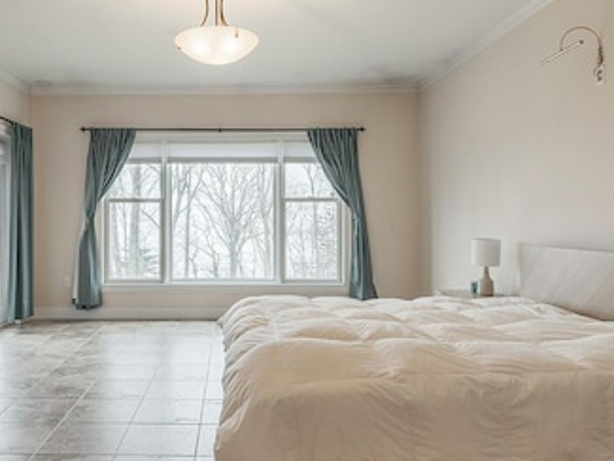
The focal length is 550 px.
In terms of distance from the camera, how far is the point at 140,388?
3.67m

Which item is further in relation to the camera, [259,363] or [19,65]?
[19,65]

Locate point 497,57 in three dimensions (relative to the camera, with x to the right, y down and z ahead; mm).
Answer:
(1501, -1403, 4813)

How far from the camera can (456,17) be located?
4.47m

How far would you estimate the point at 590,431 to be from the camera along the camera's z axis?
207 centimetres

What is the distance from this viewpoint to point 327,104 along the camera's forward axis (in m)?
6.47

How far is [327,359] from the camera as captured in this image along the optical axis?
209cm

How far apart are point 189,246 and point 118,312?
3.73ft

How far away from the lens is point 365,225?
647cm

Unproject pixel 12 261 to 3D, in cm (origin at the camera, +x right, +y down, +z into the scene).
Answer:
(-318, 34, 552)

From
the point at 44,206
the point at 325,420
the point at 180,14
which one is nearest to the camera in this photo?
the point at 325,420

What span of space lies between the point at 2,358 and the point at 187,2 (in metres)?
3.21

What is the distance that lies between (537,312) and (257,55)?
3.25 m

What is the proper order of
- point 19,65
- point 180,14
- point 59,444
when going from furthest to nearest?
point 19,65, point 180,14, point 59,444

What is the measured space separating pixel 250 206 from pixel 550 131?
3.37m

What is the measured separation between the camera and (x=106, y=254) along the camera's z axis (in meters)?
6.23

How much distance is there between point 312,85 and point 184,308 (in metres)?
2.95

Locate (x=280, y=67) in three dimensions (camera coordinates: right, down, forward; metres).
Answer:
(-0.30, -1.63, 5.55)

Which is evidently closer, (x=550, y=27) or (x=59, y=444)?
(x=59, y=444)

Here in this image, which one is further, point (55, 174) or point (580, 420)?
point (55, 174)

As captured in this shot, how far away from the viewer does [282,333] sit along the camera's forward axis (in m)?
2.55

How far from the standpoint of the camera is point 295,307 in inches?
131

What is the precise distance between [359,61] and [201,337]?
3.09 meters
